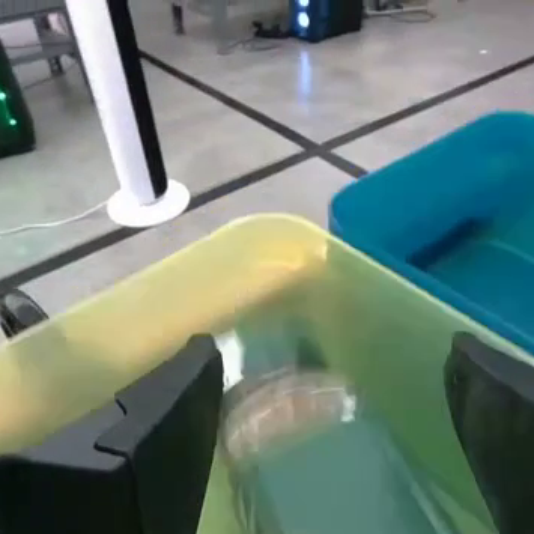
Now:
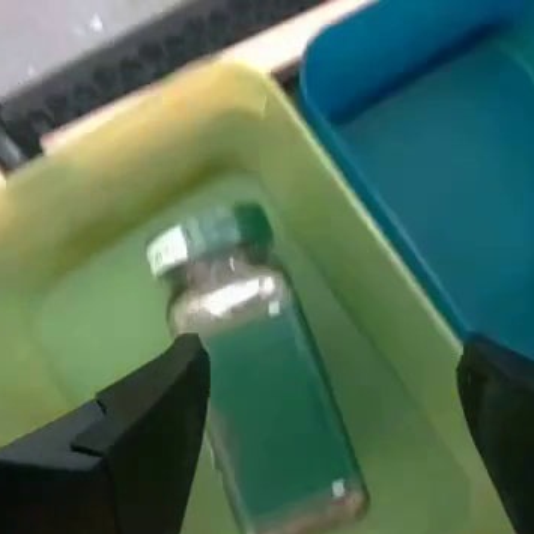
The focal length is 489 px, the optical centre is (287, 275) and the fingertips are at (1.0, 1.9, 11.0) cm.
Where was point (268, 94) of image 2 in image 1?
[326, 240]
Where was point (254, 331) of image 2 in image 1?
[327, 436]
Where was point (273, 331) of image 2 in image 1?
[349, 434]
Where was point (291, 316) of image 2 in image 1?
[367, 423]
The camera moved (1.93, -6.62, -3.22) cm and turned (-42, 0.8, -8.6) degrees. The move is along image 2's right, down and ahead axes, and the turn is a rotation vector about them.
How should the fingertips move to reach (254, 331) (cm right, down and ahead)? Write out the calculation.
In image 1: (327, 436)
Lens distortion: small
Corrected for the turn = (327, 436) rotated by (42, -0.8, 8.6) degrees = (324, 65)
Disparity in y = 65 - 331 = -266 px
Pixels from centre = 65 - 275 = -210 px
Depth = (focal length * move down - pixels from centre * move ahead) / disparity = (489 * (-6.62) - (-210) * (-3.22)) / (-266) = (-3237.18 - 676.2) / (-266) = -3913.38 / (-266) = 14.7 cm
Right of the camera = (x - centre x) * depth / focal length = (254 - 287) * 14.7 / 489 = -1.0 cm
Down from the camera = (y - centre y) * depth / focal length = (331 - 275) * 14.7 / 489 = 1.7 cm
From the fingertips = (right, down, depth) - fingertips = (-1.0, 1.7, 14.7) - (1.0, 1.9, 11.0) = (-2.0, -0.2, 3.7) cm
If I closed now, would that point be between the fingertips? no
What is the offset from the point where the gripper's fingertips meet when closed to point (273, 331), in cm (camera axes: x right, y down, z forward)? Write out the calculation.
In image 1: (349, 434)
Lens distortion: small
Corrected for the turn = (349, 434) rotated by (42, -0.8, 8.6) degrees = (347, 67)
Disparity in y = 67 - 331 = -264 px
Pixels from centre = 67 - 275 = -208 px
Depth = (focal length * move down - pixels from centre * move ahead) / disparity = (489 * (-6.62) - (-208) * (-3.22)) / (-264) = (-3237.18 - 669.76) / (-264) = -3906.94 / (-264) = 14.8 cm
Right of the camera = (x - centre x) * depth / focal length = (273 - 287) * 14.8 / 489 = -0.4 cm
Down from the camera = (y - centre y) * depth / focal length = (331 - 275) * 14.8 / 489 = 1.7 cm
From the fingertips = (right, down, depth) - fingertips = (-0.4, 1.7, 14.8) - (1.0, 1.9, 11.0) = (-1.4, -0.2, 3.8) cm
If I closed now, would that point be between the fingertips? no
